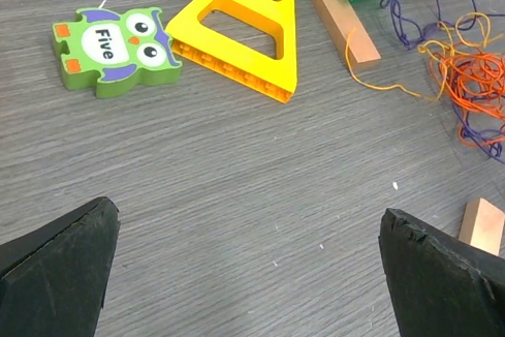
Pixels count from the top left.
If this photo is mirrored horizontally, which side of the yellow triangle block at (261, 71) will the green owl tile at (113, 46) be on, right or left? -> Right
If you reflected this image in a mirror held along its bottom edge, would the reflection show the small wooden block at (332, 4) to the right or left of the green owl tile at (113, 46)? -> Right
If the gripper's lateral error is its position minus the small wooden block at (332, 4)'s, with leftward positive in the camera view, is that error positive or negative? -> Positive
